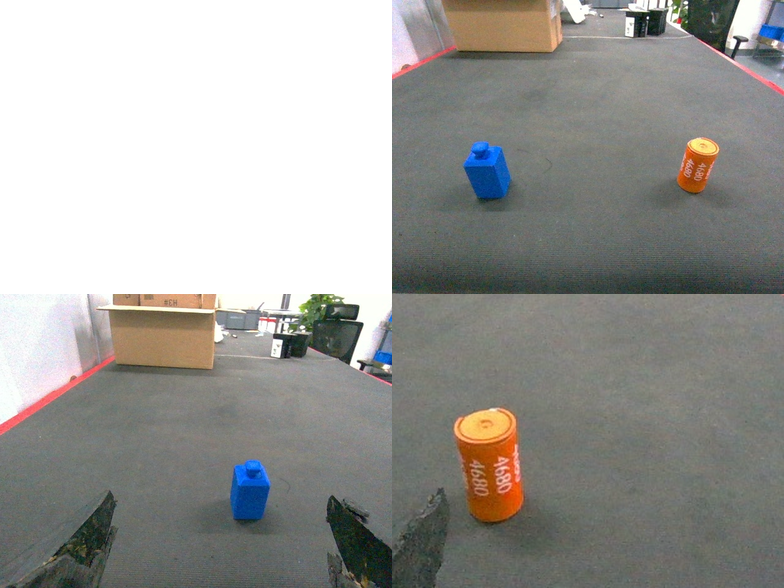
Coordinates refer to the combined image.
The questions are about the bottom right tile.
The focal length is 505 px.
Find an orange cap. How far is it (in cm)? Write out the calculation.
Position in the image: (490, 465)
Endpoints: (483, 410), (497, 522)
Span in the image = sqrt((497 - 483)**2 + (522 - 410)**2) = 113 px
True span ~ 8.9 cm
Depth = focal length * true span / span in the image = 505 * 8.9 / 113 = 39.8 cm
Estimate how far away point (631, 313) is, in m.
0.81
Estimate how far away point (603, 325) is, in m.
0.76
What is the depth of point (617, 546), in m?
0.38
